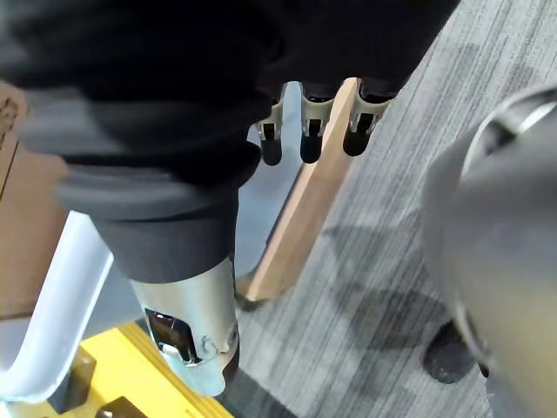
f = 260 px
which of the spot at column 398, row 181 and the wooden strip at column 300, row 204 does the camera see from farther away The spot at column 398, row 181.
